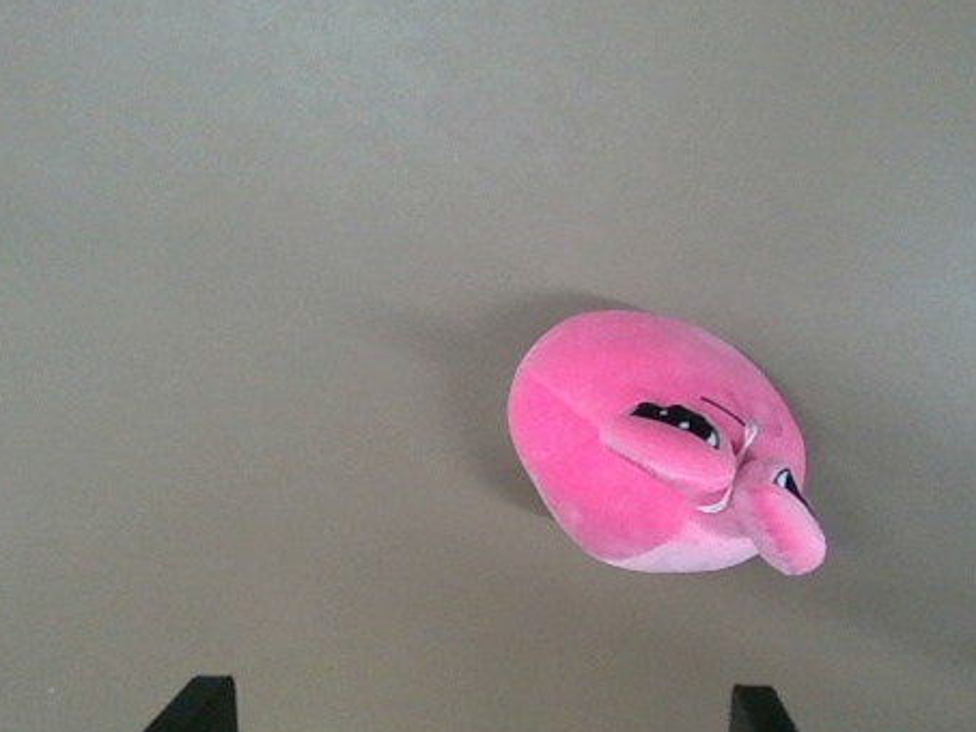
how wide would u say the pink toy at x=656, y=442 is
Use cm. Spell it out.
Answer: Seventeen centimetres
